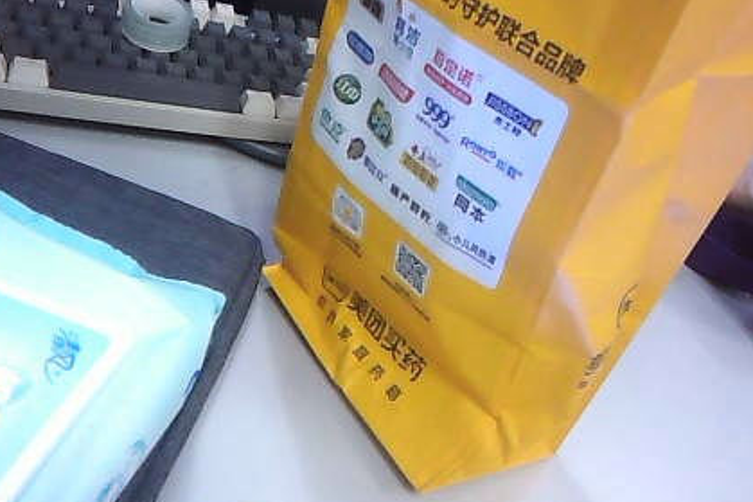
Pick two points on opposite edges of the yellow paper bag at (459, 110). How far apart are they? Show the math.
Physical span ≈ 17.2 cm
Edges: (316, 61), (722, 201)
Apparent span = √((722 - 316)² + (201 - 61)²) = 429 px
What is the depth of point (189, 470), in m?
0.33
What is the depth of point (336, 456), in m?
0.36
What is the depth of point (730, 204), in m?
0.62
